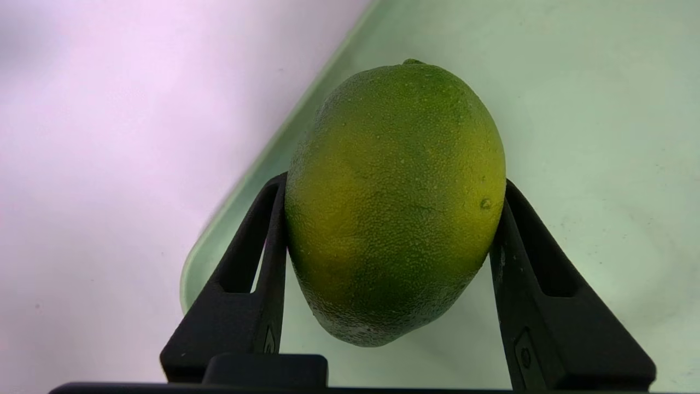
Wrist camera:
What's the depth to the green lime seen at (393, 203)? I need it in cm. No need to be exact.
8
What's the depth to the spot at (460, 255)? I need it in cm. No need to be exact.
9
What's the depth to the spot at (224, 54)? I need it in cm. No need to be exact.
16
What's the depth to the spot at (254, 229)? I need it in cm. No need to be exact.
10
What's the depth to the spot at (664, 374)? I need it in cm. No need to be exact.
14
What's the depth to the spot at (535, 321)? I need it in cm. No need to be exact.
8
